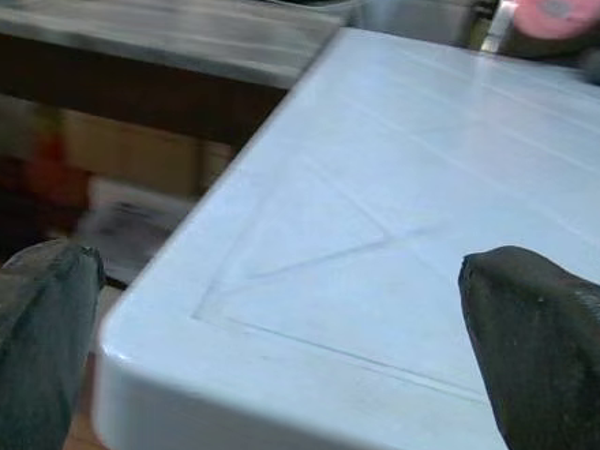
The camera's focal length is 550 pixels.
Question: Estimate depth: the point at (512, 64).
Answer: 74.6 cm.

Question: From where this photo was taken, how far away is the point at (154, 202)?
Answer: 111.6 cm.

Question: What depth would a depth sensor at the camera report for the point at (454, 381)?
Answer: 17.7 cm.

